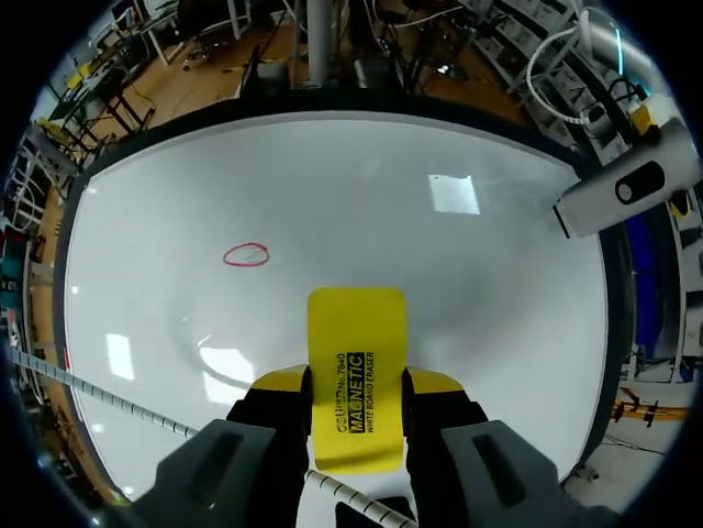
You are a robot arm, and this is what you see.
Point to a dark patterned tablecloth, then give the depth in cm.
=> I can't tell, because I don't see any dark patterned tablecloth.
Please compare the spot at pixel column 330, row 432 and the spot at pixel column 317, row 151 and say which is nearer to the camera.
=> the spot at pixel column 330, row 432
